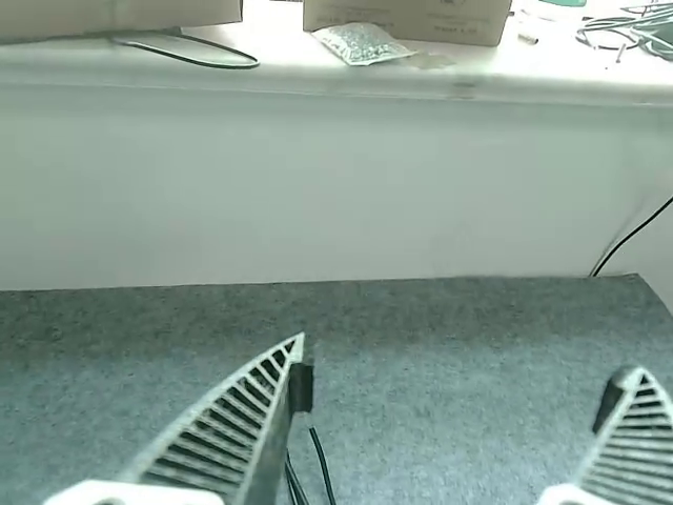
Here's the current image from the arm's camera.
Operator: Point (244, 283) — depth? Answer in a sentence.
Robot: Point (244, 283) sits about 55.2 cm away.
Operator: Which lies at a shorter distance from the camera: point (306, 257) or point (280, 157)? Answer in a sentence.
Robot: I'd say point (280, 157).
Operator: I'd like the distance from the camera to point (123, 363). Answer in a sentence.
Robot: The depth is 46.0 cm.
